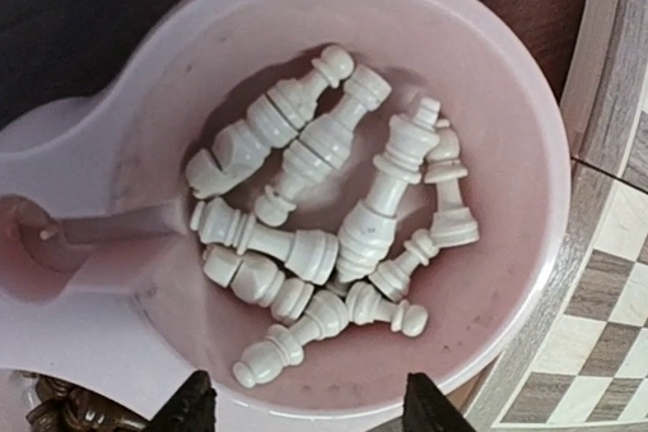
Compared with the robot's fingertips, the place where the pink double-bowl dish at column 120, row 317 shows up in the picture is higher.
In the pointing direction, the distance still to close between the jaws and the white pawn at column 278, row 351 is 1in.
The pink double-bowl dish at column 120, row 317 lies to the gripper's left.
